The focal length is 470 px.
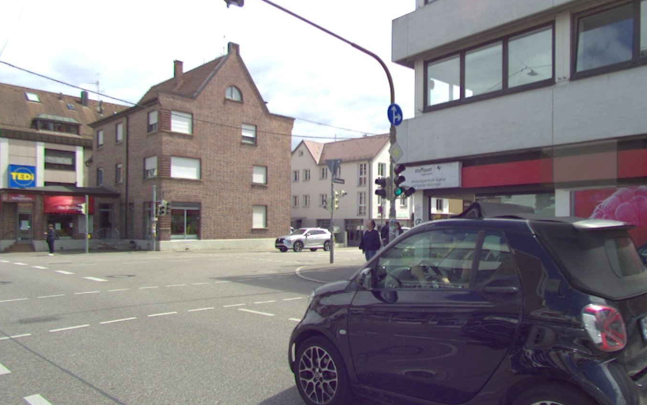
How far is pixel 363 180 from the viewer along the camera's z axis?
44431 mm

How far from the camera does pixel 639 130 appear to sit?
34.6 ft

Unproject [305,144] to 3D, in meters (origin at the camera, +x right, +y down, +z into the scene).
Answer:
(-1.72, -5.83, 50.19)

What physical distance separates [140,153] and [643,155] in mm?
30610

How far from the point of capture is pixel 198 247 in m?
33.0

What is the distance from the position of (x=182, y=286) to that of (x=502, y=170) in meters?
9.57

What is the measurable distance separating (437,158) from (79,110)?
4984 cm

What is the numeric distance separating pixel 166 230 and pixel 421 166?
20490 millimetres

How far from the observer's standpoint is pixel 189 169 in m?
33.0

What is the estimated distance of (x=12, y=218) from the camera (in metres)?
33.6

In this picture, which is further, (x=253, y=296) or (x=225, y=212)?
(x=225, y=212)

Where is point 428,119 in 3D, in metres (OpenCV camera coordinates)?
(3.51, -2.70, 15.62)

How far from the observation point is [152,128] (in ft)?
109

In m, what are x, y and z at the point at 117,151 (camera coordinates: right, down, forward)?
(-15.14, -3.62, 36.88)

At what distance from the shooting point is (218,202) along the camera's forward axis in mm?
34196

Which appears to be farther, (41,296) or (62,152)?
(62,152)

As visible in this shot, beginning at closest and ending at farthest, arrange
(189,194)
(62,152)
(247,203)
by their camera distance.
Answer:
(189,194)
(247,203)
(62,152)

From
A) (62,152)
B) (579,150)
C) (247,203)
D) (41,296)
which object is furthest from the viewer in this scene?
(62,152)

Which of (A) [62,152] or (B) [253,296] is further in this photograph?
(A) [62,152]

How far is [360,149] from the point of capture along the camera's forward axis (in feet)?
152

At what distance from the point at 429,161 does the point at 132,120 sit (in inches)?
1021

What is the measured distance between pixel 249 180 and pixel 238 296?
25512 mm

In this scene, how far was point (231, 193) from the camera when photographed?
115 feet
